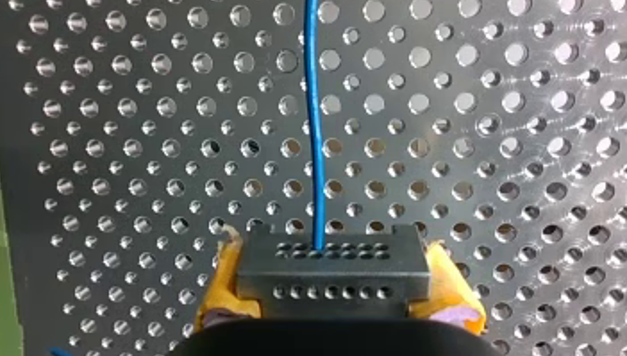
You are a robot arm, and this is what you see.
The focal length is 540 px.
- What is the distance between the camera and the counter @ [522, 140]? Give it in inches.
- The counter @ [522, 140] sits about 9.4 inches away.
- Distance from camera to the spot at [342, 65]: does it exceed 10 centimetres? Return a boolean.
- true
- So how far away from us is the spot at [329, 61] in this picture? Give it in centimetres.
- About 24.4 centimetres from the camera.
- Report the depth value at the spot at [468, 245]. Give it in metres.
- 0.253 metres from the camera.
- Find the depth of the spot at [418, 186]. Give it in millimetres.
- The depth is 254 millimetres.
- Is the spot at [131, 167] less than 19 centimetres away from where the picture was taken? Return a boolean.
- false
